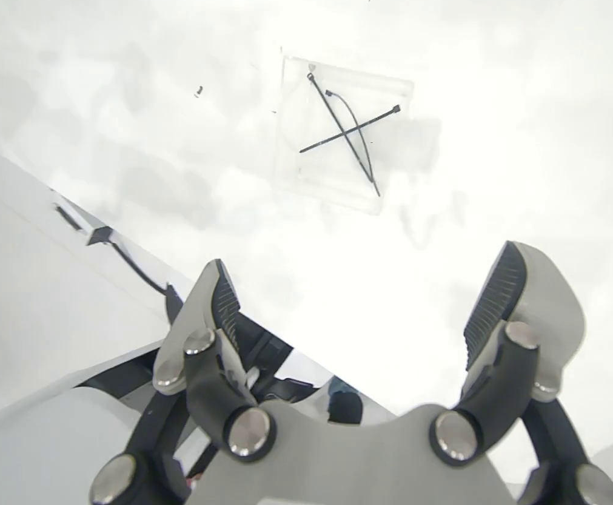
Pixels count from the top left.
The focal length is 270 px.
Pixel (46, 117) further away than pixel (415, 172)? True or false?
Answer: true
From this vantage point, how far off is pixel (88, 2)? No need to be exact. Reply in plain English.
Answer: As far as I can tell, pixel (88, 2) is 276 mm from the camera.
Give me the depth of pixel (159, 446). No need to be exact. Reply in plain English.
Answer: Relative to the camera, pixel (159, 446) sits at a depth of 79 mm.
How far from the camera would you say pixel (340, 158) is? No need to be exact. Reply in plain English.
Answer: Pixel (340, 158) appears at a camera distance of 231 mm.
Pixel (105, 257) is how far from the camera? No need to be exact. Reply in plain English.
Answer: Pixel (105, 257) sits 1603 mm from the camera.
Could you estimate how far pixel (245, 214) is from the camera? No need to be exact. Reply in plain English.
Answer: Pixel (245, 214) is at a depth of 298 mm.
Tell me the distance between pixel (415, 172) and pixel (46, 117). No need to be exact. Reply in plain English.
Answer: In the real scene, pixel (415, 172) and pixel (46, 117) are separated by 413 mm, point to point.
